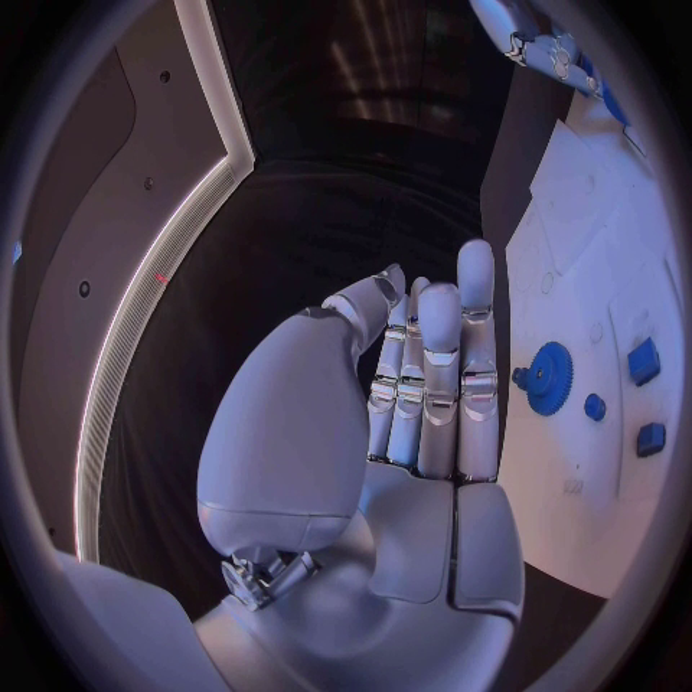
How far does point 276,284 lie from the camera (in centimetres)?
76.7

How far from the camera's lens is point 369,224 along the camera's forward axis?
0.830 m

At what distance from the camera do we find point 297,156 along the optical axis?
3.632 feet

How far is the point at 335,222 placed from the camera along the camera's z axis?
85.1 centimetres

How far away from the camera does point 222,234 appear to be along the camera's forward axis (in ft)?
3.049

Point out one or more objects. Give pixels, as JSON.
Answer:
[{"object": "blue gear", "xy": [548, 378]}]

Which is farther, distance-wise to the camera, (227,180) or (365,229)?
(227,180)

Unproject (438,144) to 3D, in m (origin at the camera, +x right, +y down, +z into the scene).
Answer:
(0.476, -0.861, 0.771)

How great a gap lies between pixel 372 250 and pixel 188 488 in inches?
41.66

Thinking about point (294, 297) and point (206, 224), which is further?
point (206, 224)

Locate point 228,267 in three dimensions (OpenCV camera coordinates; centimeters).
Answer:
(-59.4, -31.4, 83.2)

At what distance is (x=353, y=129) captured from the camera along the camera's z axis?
0.871m

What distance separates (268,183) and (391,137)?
78.1 centimetres

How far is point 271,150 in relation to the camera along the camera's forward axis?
109.9 centimetres

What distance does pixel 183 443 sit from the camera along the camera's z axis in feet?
1.889

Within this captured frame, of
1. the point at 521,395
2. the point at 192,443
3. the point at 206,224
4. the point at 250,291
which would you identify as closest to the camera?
the point at 521,395

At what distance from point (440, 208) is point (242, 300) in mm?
1006

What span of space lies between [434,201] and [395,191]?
0.209 metres
